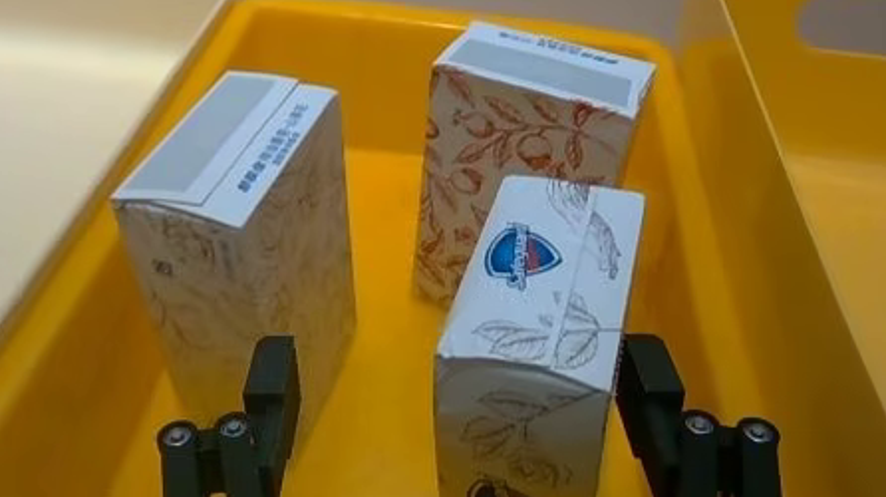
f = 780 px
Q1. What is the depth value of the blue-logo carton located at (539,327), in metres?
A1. The camera is 0.15 metres from the blue-logo carton located at (539,327).

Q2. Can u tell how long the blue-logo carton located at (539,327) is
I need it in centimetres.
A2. Maybe 7 centimetres.

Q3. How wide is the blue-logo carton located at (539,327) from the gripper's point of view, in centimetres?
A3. It measures about 3 centimetres.

